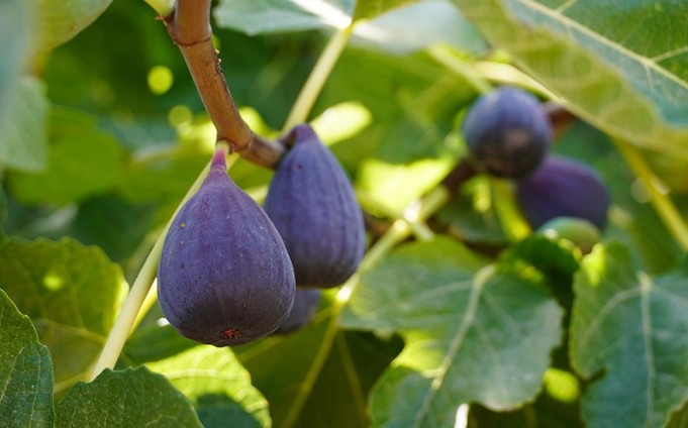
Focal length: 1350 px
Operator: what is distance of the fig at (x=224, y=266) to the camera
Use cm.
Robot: I'd estimate 43.7 cm.
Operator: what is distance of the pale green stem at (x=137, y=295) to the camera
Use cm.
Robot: I'd estimate 49.3 cm.
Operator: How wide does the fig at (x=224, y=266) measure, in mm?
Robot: 43 mm
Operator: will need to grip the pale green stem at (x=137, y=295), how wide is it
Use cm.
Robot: Best guess: 0.6 cm.
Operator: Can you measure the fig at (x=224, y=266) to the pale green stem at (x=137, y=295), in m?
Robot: Close to 0.068 m.
